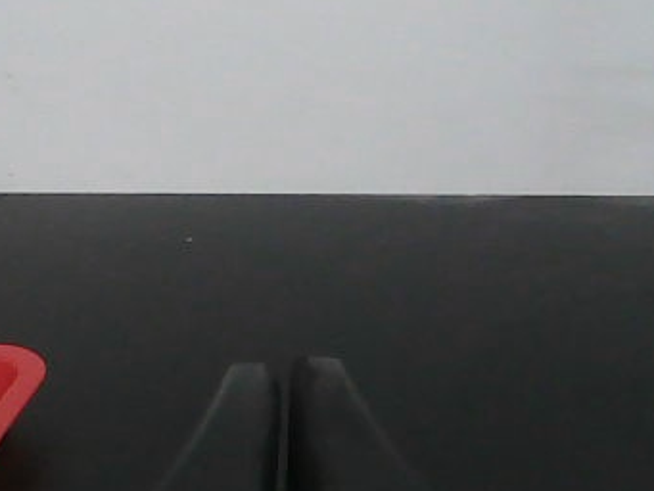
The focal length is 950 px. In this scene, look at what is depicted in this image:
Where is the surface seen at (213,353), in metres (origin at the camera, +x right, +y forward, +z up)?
(-0.070, 0.583, -0.066)

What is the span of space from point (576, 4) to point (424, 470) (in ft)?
1.686

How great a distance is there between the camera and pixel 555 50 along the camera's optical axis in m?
0.850

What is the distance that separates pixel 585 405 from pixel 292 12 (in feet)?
1.494

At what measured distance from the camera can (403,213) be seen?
830 millimetres

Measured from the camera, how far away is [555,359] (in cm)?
58.2

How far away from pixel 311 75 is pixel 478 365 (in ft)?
1.233

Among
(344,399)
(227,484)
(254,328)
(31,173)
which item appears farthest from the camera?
(31,173)

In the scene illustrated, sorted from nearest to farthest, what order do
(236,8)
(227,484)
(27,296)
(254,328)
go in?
1. (227,484)
2. (254,328)
3. (27,296)
4. (236,8)

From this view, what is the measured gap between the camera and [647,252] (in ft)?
2.455

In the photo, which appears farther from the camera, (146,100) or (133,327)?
(146,100)

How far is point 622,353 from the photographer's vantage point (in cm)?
59.1

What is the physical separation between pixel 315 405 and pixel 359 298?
0.559m

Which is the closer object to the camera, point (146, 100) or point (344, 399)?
point (344, 399)

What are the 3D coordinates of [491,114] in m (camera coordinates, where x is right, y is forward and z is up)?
(0.150, 0.870, 0.120)

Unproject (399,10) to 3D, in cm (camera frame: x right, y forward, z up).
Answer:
(6.4, 83.5, 20.8)

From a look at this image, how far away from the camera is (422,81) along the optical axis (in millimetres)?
858

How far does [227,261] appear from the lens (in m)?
0.727

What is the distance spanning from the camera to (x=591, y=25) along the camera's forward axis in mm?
843

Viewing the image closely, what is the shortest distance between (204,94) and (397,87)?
177mm

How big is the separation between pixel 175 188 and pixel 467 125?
278 millimetres

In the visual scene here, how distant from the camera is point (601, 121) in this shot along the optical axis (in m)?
0.874

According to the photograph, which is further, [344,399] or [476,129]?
[476,129]
